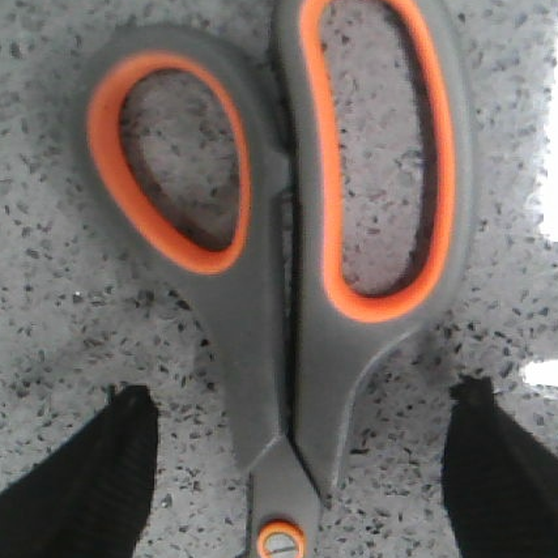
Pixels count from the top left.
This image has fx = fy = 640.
Q1. Are my fingertips within 3 cm of the scissors? (Y/N)
A1. Y

